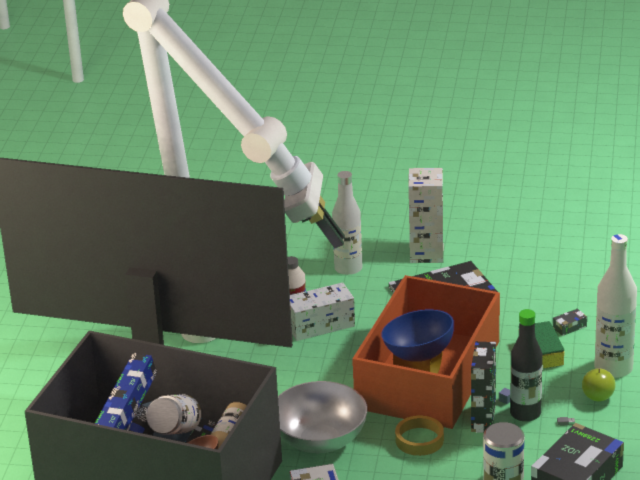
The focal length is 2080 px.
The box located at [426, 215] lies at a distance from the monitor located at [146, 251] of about 0.71 metres.
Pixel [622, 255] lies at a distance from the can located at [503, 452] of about 0.48 metres.
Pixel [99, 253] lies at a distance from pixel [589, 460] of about 1.00 metres.
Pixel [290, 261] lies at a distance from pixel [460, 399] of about 0.49 metres.
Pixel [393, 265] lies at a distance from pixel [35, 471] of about 1.02 metres.
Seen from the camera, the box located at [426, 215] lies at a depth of 4.39 metres.
